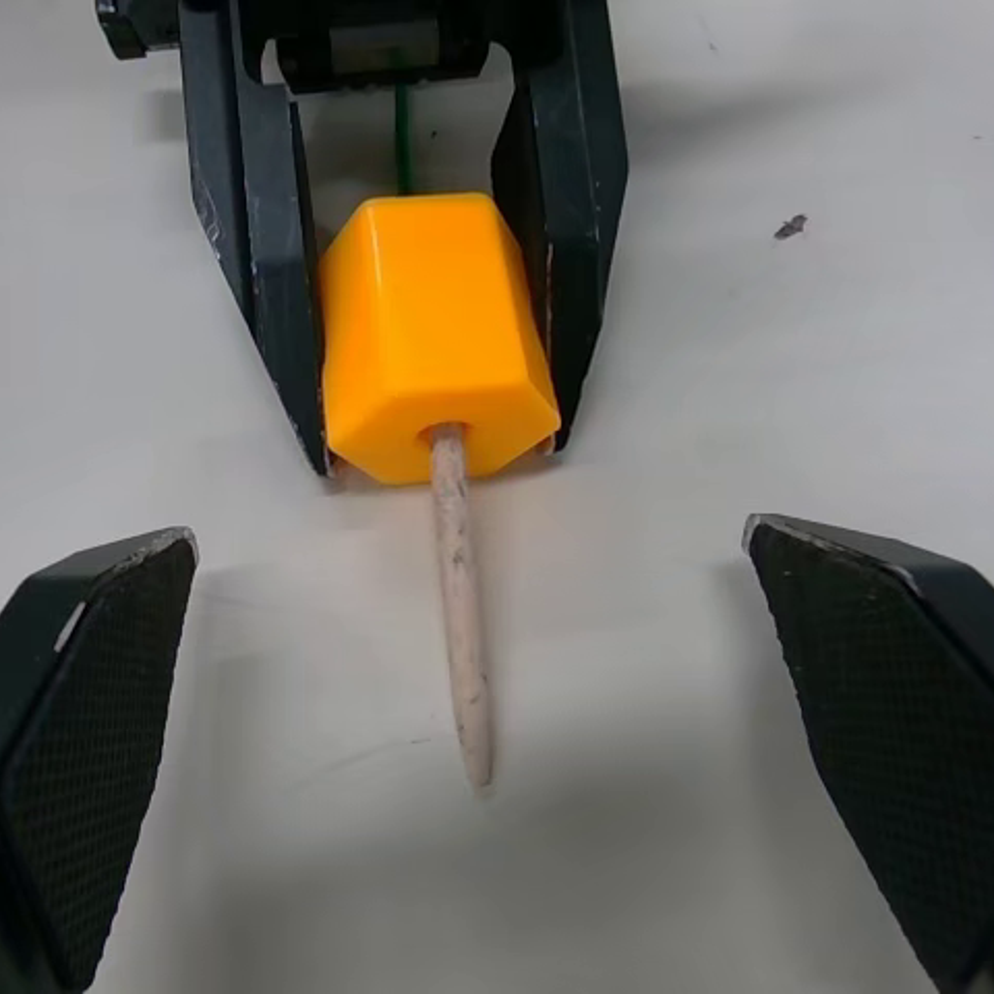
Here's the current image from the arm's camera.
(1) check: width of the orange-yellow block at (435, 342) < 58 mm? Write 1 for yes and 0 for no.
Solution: 1
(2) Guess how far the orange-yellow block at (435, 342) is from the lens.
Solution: Its depth is about 3.9 in.
